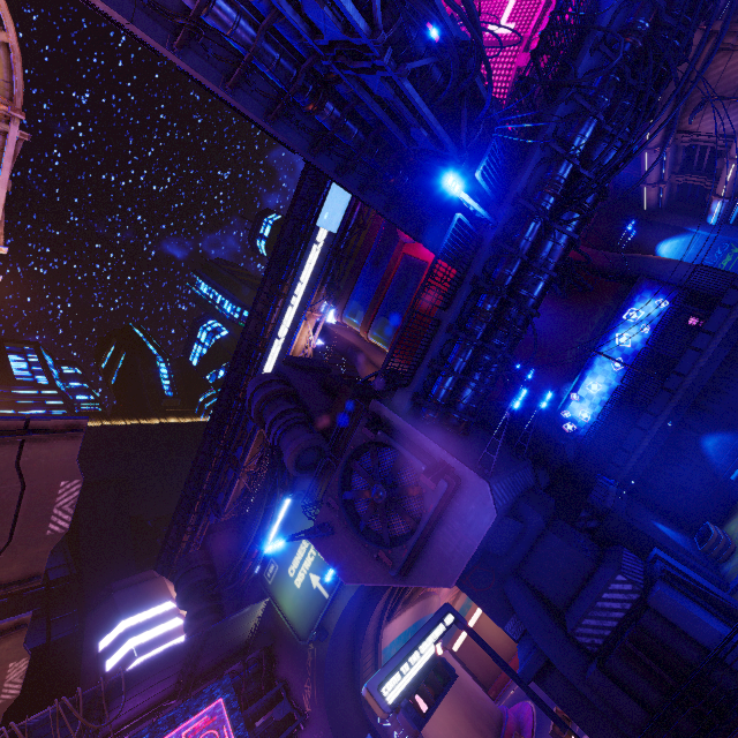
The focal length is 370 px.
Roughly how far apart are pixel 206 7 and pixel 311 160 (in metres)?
5.54

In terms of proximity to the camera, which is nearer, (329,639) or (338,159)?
(338,159)

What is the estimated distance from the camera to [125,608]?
149 ft

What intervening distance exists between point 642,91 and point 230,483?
60.3 m

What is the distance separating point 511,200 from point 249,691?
30.6 metres

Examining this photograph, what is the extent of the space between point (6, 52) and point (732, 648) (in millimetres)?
26687

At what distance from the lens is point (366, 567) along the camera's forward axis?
14758 millimetres

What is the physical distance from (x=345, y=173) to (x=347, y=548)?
50.9ft

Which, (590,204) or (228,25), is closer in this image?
(228,25)

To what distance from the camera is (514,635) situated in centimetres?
1597

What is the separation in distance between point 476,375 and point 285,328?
36001 millimetres

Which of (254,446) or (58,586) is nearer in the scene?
(254,446)

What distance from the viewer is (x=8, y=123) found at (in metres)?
12.0

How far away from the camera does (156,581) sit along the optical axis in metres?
49.9

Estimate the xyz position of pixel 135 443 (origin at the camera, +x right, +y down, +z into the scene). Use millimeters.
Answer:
(-49478, 15760, 78188)

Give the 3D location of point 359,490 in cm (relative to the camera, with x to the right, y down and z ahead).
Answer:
(-38, 469, 1423)

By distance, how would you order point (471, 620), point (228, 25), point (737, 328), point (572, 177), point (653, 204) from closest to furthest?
point (228, 25)
point (572, 177)
point (737, 328)
point (653, 204)
point (471, 620)

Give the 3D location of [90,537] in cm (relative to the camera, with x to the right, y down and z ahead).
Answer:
(-5075, 3079, 6725)

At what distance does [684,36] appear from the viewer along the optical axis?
1212 centimetres

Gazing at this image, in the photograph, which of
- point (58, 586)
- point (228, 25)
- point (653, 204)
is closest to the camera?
point (228, 25)

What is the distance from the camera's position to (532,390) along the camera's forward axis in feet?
102

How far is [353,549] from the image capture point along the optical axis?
1520 centimetres

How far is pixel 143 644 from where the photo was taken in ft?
140
